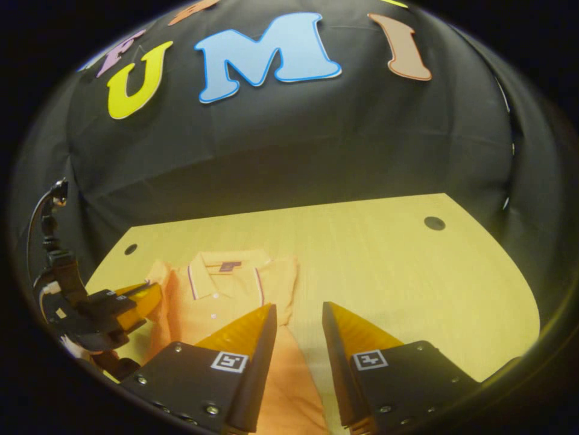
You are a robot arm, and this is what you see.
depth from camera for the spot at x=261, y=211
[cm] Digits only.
50.0

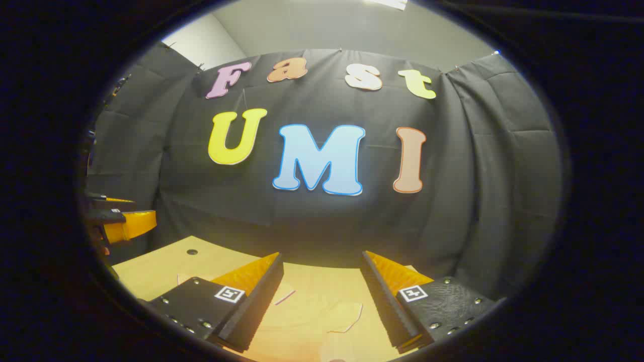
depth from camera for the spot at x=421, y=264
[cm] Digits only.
57.1

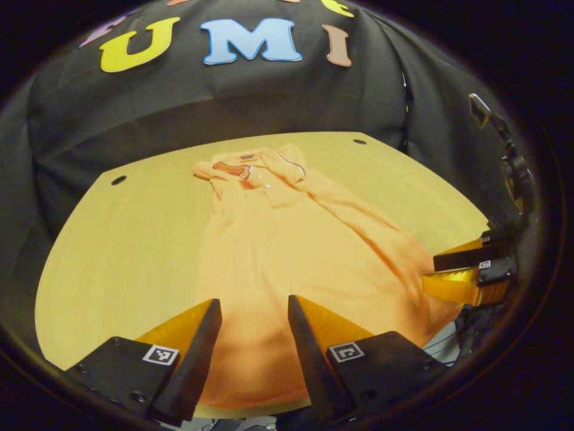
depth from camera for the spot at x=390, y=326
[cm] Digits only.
18.1

